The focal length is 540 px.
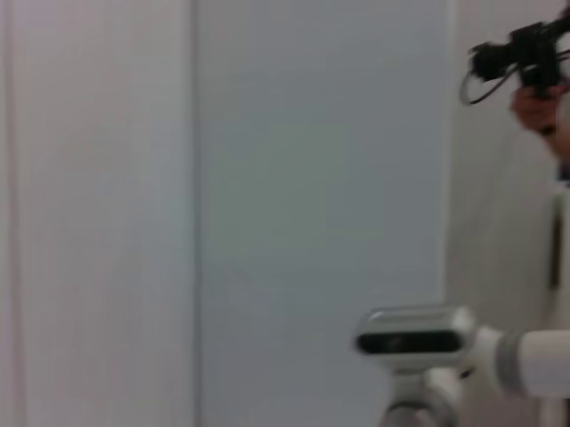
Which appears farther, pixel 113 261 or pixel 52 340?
pixel 113 261

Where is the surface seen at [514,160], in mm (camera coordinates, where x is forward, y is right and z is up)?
(1757, 754, 178)

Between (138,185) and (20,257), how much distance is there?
215mm

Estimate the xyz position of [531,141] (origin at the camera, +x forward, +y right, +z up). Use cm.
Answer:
(174.1, 80.0, 23.5)

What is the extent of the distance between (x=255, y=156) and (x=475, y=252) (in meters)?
1.198

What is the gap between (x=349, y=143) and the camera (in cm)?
81.0

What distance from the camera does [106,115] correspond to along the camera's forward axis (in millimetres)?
633

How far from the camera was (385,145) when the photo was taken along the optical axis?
0.798 m

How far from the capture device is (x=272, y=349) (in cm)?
88.4

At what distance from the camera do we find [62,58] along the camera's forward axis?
560 mm

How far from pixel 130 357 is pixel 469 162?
139.9 cm

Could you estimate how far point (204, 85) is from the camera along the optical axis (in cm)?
85.1

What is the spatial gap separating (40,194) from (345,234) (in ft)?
1.465

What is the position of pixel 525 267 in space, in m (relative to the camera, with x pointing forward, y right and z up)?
(1.773, 0.795, -0.167)

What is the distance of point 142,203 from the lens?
0.718m

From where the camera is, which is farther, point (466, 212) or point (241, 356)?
point (466, 212)

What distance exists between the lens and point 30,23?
0.516 m

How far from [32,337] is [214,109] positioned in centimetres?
44.9

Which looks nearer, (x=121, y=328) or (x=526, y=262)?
(x=121, y=328)

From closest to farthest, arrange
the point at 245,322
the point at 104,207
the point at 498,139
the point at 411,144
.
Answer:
the point at 104,207, the point at 411,144, the point at 245,322, the point at 498,139

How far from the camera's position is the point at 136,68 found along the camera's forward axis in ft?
2.257

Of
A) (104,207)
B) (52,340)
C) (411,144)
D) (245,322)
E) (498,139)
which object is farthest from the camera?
(498,139)

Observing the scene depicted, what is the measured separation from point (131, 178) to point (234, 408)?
450 mm
